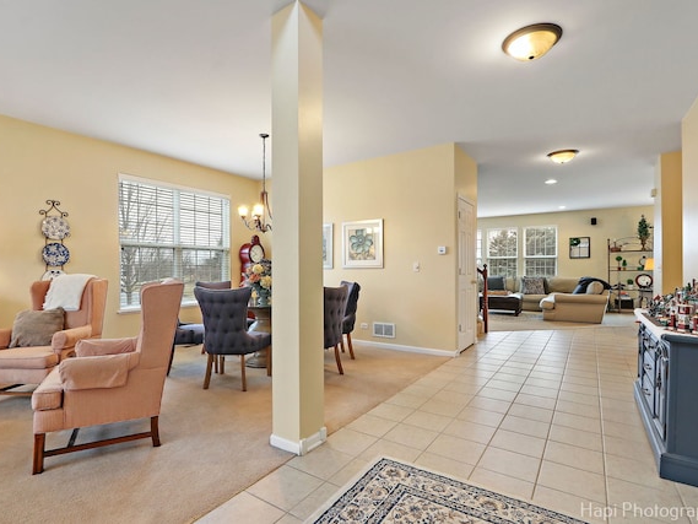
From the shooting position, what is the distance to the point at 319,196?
7.84 feet

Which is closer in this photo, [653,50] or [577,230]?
[653,50]

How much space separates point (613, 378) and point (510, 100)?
9.84 feet

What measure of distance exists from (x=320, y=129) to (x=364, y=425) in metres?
2.10

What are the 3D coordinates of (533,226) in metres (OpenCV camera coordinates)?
(5.34, -1.04, 10.85)

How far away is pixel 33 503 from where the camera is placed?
1.72 m

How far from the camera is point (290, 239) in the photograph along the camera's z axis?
2.26m

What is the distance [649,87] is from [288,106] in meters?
3.23

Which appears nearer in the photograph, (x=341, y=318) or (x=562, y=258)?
(x=341, y=318)

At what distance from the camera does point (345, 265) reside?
18.5 feet

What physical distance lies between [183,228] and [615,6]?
17.4ft

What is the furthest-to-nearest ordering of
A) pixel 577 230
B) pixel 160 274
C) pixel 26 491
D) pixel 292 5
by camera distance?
pixel 577 230 > pixel 160 274 > pixel 292 5 > pixel 26 491

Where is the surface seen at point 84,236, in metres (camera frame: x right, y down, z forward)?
(-3.19, -0.31, 4.30)

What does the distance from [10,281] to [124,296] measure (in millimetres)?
1220

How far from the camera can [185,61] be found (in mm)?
2777

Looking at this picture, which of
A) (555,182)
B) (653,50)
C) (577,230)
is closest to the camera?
(653,50)

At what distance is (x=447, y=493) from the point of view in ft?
6.10

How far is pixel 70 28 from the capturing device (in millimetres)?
2372

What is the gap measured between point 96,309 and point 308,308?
8.59 feet

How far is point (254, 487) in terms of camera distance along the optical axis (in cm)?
190

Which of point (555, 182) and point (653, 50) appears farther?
point (555, 182)

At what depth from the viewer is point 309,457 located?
2.20 meters

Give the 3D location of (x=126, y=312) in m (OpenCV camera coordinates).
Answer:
(-2.91, 0.66, 4.69)
